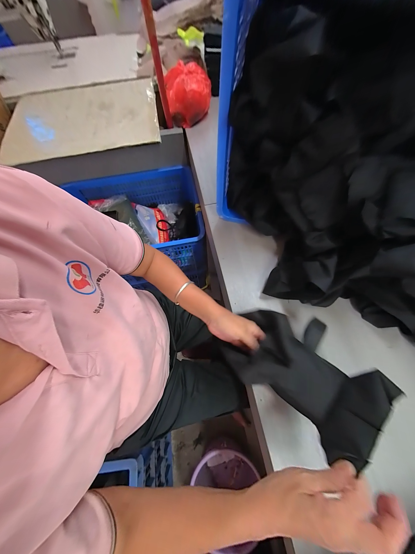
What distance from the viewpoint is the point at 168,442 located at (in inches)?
35.73

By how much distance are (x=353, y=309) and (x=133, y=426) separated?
0.56 metres

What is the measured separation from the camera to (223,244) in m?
0.53

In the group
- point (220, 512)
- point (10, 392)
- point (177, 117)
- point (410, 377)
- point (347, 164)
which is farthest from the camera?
point (177, 117)

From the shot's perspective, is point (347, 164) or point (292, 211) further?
point (292, 211)

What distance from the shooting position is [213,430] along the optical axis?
0.94 metres

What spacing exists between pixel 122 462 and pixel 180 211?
1059 millimetres

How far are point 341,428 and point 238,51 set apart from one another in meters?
0.59

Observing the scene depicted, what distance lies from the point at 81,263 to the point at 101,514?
0.32 m

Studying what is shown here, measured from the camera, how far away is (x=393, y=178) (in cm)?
31.5

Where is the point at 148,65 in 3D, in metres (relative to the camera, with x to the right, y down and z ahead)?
(-0.263, -0.950, 0.816)

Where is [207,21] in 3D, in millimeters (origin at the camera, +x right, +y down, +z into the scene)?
(-2, -1222, 871)

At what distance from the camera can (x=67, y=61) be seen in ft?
2.96

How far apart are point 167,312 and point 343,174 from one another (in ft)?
1.66

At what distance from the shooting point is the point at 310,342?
338 millimetres

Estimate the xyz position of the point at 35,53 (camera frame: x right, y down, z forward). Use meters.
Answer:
(-0.870, -1.126, 0.919)

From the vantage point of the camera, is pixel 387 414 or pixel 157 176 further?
pixel 157 176

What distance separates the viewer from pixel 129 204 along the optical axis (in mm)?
871

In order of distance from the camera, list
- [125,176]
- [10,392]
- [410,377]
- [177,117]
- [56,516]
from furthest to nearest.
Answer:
[125,176], [177,117], [410,377], [56,516], [10,392]

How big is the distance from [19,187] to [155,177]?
778 mm

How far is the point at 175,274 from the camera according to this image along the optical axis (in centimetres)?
41.5

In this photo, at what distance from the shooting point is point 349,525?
19.3 cm

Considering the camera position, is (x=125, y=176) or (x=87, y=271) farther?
(x=125, y=176)
